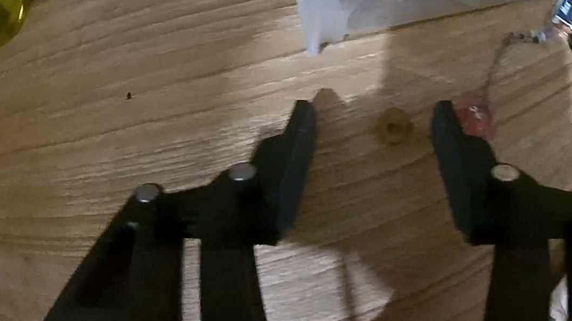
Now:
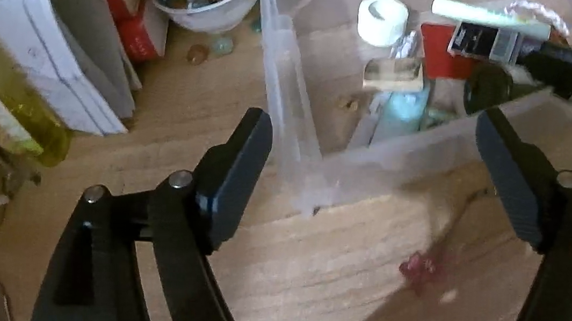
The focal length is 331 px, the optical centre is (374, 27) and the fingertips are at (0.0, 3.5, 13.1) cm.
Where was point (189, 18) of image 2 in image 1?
out of view
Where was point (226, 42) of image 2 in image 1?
out of view
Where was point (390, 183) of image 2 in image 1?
[412, 16]
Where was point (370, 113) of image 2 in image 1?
out of view
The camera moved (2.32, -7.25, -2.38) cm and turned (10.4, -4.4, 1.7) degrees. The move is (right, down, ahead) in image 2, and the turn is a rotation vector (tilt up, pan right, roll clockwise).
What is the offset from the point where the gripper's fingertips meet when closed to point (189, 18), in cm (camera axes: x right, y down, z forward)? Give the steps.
In image 1: out of view, so can't triangulate
Depth by eye ≈ 22.5 cm
Right of the camera ≈ -14.2 cm
Down from the camera ≈ -0.7 cm
From the fingertips = (right, down, depth) − fingertips = (-14.2, -0.7, 22.5) − (0.0, 3.5, 13.1) = (-14.2, -4.2, 9.4) cm
Between the fingers? no
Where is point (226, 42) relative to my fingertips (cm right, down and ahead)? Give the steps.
In image 1: out of view, so can't triangulate
Depth by eye ≈ 25.7 cm
Right of the camera ≈ -12.3 cm
Down from the camera ≈ 1.2 cm
From the fingertips = (right, down, depth) − fingertips = (-12.3, 1.2, 25.7) − (0.0, 3.5, 13.1) = (-12.3, -2.3, 12.6) cm
Between the fingers? no
